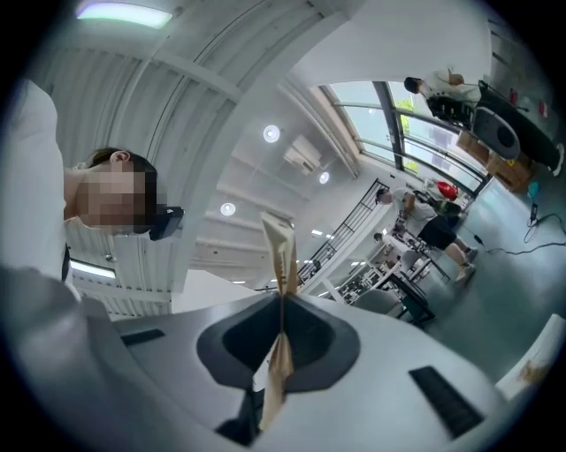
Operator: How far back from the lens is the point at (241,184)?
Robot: The camera is 5289 millimetres from the point at (241,184).
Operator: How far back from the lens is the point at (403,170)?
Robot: The camera is 3605 millimetres from the point at (403,170).
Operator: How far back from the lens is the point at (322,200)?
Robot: The camera is 7191 millimetres from the point at (322,200).
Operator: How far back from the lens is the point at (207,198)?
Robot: The camera is 1437 millimetres from the point at (207,198).
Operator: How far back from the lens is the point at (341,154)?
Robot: The camera is 4847 millimetres from the point at (341,154).
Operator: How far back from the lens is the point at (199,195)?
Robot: The camera is 1405 millimetres from the point at (199,195).
